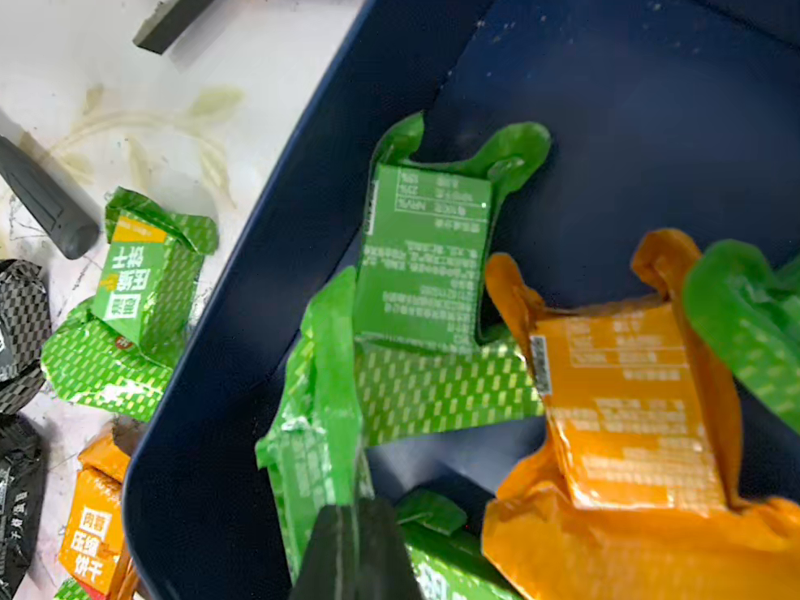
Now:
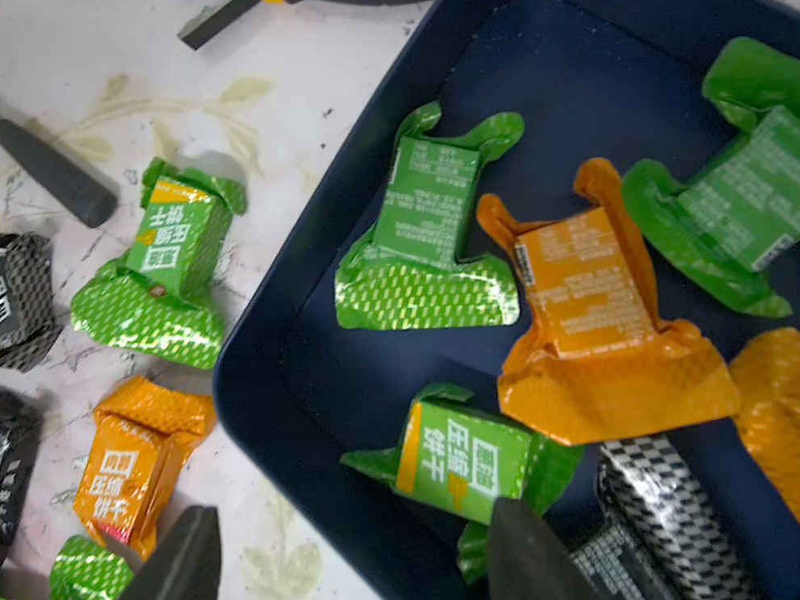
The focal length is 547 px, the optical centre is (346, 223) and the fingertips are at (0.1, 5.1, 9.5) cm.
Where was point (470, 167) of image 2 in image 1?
[482, 204]
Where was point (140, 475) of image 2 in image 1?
[113, 542]
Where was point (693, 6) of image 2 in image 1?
out of view
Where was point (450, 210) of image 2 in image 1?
[462, 267]
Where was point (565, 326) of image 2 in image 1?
[588, 466]
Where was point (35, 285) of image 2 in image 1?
[30, 316]
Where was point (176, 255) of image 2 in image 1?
[136, 304]
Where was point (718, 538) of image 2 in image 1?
out of view
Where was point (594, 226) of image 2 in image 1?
[653, 332]
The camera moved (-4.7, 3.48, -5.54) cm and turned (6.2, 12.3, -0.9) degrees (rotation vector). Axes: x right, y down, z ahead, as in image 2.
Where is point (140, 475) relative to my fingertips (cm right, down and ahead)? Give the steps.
Match in image 1: (113, 542)
Lens distortion: small
Corrected for the turn = (113, 542) rotated by (-6.2, -12.3, 0.9) degrees = (-77, 674)
Disparity in x = -77 - 140 = -217 px
Pixels from centre = -77 - 346 = -423 px
Depth = (focal length * move right - pixels from centre * move ahead) / disparity = (547 * (-4.7) - (-423) * (-5.54)) / (-217) = (-2570.9 - 2343.42) / (-217) = -4914.32 / (-217) = 22.6 cm
Right of the camera: about -8.5 cm
Down from the camera: about 9.7 cm
Offset = (right, down, depth) - fingertips = (-8.5, 9.7, 22.6) - (0.1, 5.1, 9.5) = (-8.6, 4.6, 13.1) cm
Between the fingers? no
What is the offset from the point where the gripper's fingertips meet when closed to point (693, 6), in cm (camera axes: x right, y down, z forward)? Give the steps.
Match in image 1: out of view, so can't triangulate
Depth by eye: about 16.3 cm
Right of the camera: about 10.4 cm
Down from the camera: about -6.1 cm
Offset = (right, down, depth) - fingertips = (10.4, -6.1, 16.3) - (0.1, 5.1, 9.5) = (10.3, -11.2, 6.8) cm
Between the fingers? no
